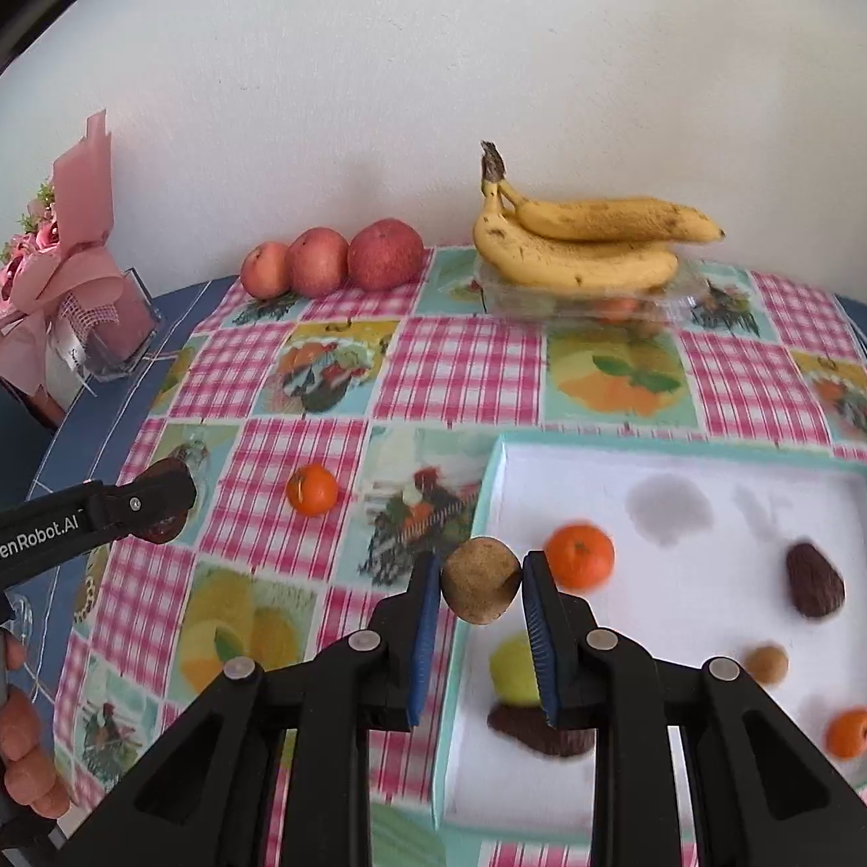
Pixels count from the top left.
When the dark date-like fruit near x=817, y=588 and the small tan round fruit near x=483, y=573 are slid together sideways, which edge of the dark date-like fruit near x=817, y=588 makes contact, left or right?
left
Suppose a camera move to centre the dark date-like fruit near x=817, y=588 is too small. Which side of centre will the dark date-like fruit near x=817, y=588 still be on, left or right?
right
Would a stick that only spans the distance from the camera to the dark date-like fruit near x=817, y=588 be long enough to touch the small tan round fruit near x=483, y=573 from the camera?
yes
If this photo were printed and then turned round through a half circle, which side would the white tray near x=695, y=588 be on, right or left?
left
